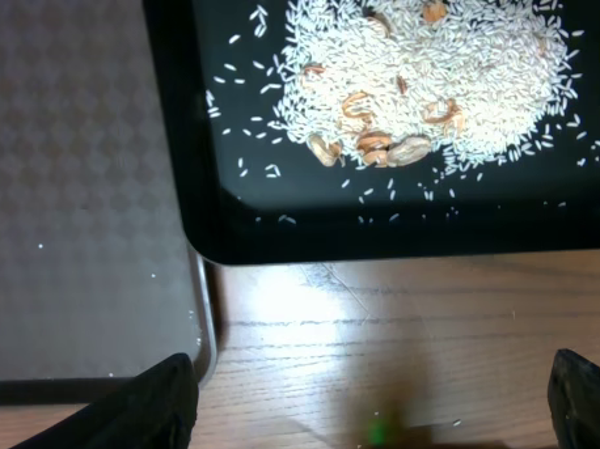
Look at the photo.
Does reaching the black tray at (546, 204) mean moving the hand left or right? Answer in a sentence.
To bring the tool in line with the black tray, nudge it right.
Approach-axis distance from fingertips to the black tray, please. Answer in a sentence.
For the fingertips to be even with the black tray, the arm must advance 18.3 centimetres.
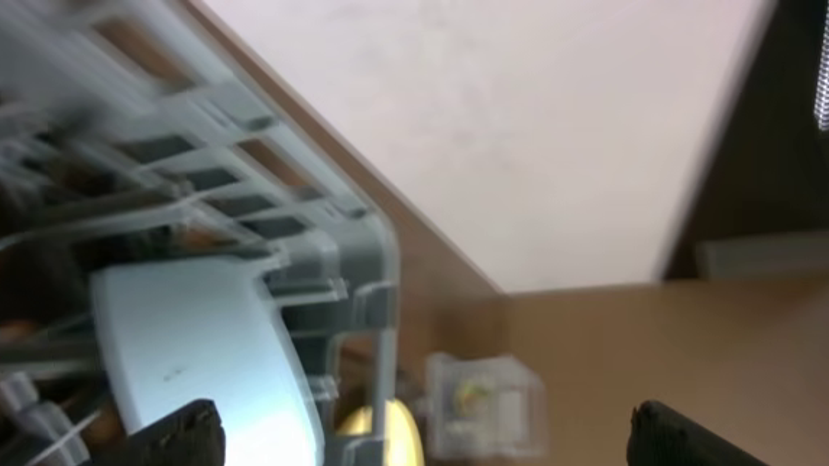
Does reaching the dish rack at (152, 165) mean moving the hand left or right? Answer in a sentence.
To bring the tool in line with the dish rack, nudge it left.
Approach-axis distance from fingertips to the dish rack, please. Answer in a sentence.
For the fingertips to be even with the dish rack, the arm must advance 15.9 centimetres.
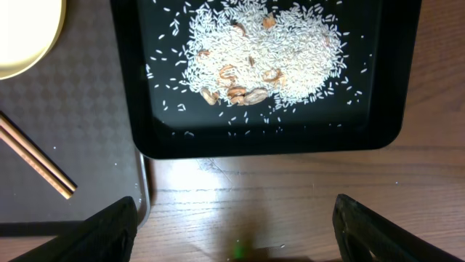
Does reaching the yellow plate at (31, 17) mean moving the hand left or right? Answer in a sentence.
To bring the tool in line with the yellow plate, nudge it left.
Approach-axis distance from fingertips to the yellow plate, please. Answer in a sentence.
For the fingertips to be even with the yellow plate, the arm must advance 19.1 centimetres.
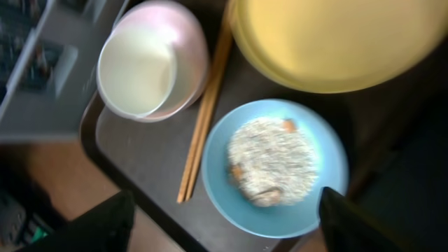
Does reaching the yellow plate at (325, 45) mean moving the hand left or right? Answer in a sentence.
To bring the tool in line with the yellow plate, nudge it right.
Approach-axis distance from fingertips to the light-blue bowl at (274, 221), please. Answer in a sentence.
For the fingertips to be even with the light-blue bowl, the arm must advance 9.6 centimetres.
